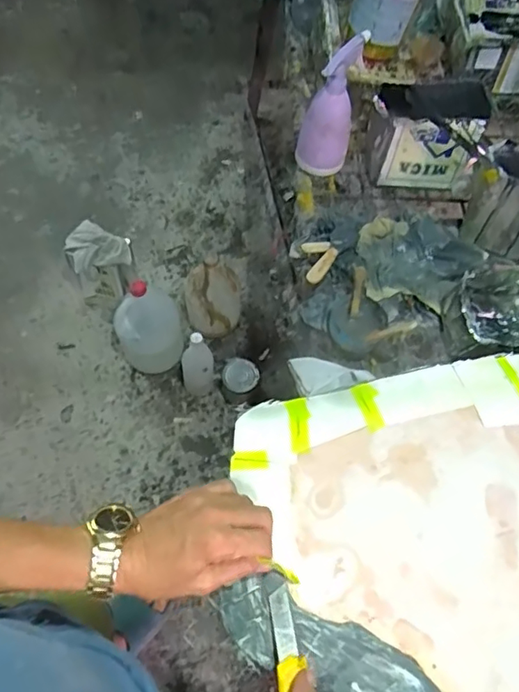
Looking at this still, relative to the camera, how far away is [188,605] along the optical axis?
48.57 inches

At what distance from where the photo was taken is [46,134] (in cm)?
194.3

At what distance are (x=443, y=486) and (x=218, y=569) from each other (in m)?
0.221

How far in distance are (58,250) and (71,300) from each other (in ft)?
0.535

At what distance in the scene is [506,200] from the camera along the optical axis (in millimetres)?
793

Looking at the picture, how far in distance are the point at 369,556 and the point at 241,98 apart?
196.5 cm

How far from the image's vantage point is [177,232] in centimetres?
179.3

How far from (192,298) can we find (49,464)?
56.6 cm

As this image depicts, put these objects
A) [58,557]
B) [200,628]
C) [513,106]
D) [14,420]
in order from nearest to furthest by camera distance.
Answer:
1. [58,557]
2. [513,106]
3. [200,628]
4. [14,420]

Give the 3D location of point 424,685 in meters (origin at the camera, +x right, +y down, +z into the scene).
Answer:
(0.129, 0.265, 0.425)

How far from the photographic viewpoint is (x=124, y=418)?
4.807 ft

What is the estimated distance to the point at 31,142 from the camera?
195.0 centimetres

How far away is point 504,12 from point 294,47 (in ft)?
1.324

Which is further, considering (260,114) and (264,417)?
(260,114)

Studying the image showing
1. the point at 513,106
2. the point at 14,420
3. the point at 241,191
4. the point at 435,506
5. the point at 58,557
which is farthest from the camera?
the point at 241,191

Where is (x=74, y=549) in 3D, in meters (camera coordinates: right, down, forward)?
(-0.134, 0.147, 0.393)

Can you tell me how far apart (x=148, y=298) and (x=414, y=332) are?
0.740m

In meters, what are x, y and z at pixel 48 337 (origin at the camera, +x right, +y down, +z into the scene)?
(-0.593, -0.022, 1.526)

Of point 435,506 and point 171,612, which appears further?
point 171,612

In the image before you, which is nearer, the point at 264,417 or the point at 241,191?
the point at 264,417

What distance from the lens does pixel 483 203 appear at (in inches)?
31.83

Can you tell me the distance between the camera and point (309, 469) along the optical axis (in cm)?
50.1

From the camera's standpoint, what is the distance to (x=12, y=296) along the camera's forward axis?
1559 mm
